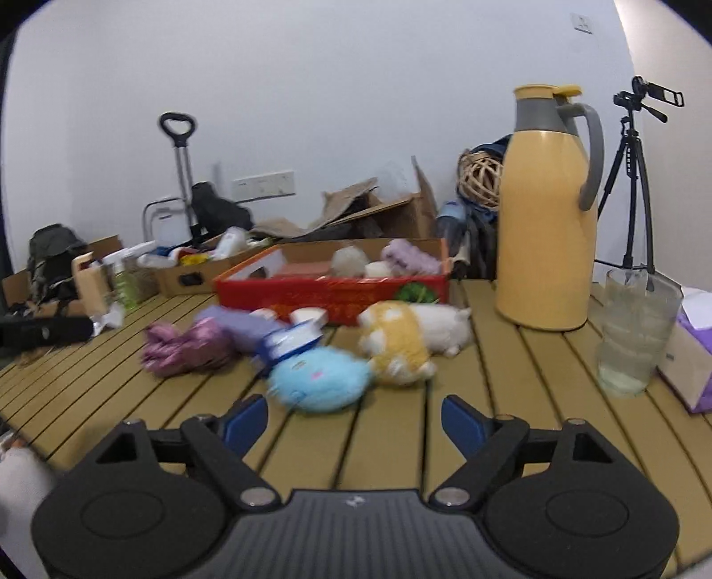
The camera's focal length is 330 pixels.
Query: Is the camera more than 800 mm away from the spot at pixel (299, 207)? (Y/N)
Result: Y.
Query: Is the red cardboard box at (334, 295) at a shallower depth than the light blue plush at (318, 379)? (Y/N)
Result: N.
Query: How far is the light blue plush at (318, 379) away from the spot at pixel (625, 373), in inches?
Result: 11.4 in.
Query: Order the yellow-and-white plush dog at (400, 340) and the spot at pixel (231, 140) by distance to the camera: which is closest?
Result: The yellow-and-white plush dog at (400, 340).
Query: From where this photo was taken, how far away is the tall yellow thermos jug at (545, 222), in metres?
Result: 0.328 m.
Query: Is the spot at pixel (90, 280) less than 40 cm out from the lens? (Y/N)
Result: N.
